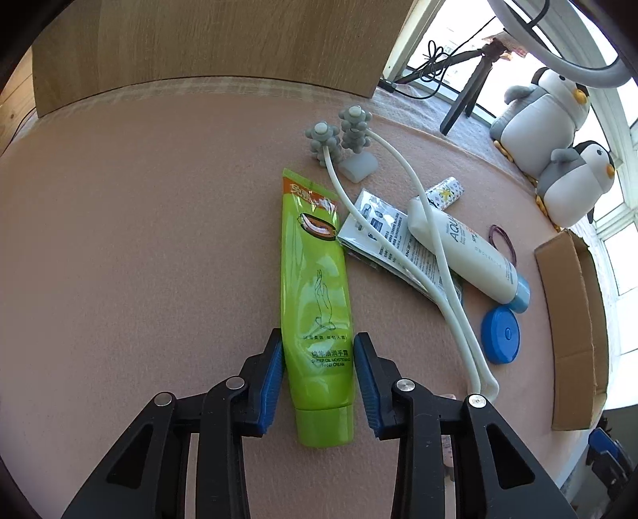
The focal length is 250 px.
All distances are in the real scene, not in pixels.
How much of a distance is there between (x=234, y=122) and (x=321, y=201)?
119 mm

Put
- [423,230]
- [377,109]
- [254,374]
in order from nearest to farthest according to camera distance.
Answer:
[254,374] < [423,230] < [377,109]

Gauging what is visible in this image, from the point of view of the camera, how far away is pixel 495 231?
0.723ft

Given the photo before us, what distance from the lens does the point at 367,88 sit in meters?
0.241

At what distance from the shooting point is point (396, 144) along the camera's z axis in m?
0.222

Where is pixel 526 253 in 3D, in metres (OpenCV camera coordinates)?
(0.261, -0.024, 0.230)

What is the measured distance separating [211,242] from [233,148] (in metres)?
0.084

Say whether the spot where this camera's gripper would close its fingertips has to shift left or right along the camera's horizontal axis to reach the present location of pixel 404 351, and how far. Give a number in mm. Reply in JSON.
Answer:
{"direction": "right", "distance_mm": 53}

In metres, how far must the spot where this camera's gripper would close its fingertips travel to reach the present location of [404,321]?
0.057

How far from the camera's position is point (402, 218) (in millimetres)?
171

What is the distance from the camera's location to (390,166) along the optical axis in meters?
0.203

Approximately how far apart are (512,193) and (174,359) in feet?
1.472

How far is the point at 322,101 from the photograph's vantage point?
0.223 meters

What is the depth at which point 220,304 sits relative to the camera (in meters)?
0.124

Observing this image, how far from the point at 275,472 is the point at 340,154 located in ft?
0.686

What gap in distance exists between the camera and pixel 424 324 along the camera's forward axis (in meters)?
0.152

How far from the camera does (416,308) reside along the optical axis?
155mm

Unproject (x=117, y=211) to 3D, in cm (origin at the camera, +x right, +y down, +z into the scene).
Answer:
(-13.9, -4.2, 12.3)

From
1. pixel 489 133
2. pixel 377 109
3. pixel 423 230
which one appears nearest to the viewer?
pixel 423 230

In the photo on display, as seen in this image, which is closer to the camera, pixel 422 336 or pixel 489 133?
pixel 422 336

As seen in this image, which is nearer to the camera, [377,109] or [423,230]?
[423,230]

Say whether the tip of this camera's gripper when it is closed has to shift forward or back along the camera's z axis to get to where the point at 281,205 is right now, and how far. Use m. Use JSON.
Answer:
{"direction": "forward", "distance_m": 0.025}

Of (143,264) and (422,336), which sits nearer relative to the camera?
(143,264)

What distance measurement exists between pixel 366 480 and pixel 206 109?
0.317 meters

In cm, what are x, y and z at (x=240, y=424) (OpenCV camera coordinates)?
(-2.4, 4.6, 6.2)

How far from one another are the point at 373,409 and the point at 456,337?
92mm

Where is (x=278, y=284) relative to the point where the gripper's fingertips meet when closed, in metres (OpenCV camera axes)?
(-0.023, -0.028, 0.006)
